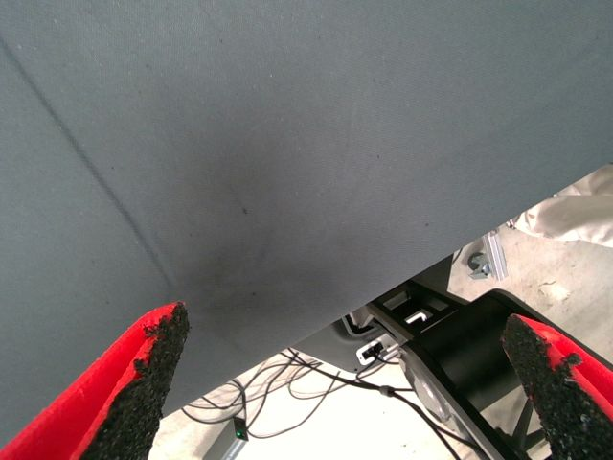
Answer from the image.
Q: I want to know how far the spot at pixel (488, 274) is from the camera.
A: about 55.5 in
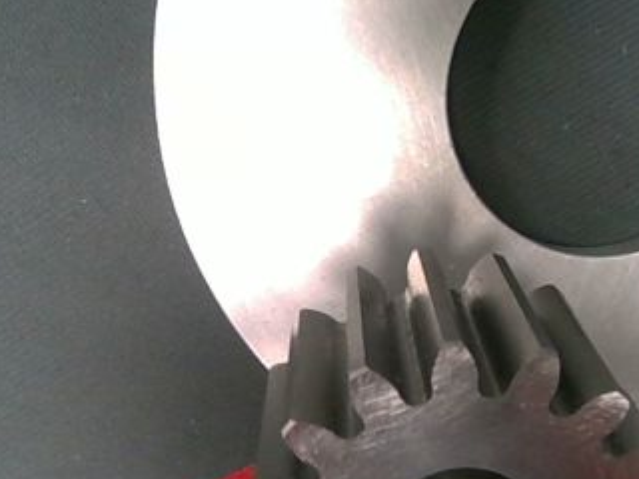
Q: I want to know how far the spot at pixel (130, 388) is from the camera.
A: about 5.1 in
